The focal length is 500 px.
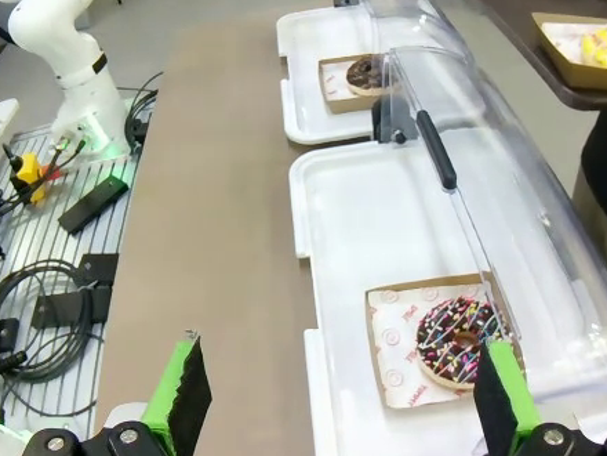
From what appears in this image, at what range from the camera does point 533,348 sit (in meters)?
0.32

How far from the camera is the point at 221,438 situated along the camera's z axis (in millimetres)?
455

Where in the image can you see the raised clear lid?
[506,223]

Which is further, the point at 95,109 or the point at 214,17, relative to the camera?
the point at 214,17

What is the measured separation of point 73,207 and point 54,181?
136 millimetres

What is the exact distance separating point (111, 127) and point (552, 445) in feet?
3.53

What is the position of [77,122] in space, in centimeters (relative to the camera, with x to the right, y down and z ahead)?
(-48.9, -22.5, 99.3)

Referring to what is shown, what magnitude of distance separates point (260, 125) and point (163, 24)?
9.691ft

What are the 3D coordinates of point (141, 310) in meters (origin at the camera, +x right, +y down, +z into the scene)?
(-0.194, 0.099, 0.575)

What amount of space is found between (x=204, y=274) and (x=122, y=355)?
140mm

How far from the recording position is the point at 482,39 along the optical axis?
265.9 centimetres

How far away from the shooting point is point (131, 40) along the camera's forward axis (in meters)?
3.20

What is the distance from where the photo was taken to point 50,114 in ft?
8.97

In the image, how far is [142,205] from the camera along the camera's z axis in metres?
0.70

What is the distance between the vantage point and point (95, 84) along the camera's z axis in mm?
966

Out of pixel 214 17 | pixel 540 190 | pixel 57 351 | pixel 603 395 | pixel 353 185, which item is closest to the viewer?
pixel 603 395

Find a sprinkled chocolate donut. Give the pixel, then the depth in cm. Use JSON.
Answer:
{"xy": [458, 340], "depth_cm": 44.5}

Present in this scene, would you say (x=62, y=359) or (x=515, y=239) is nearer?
(x=515, y=239)

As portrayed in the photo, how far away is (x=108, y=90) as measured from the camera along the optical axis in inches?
39.26
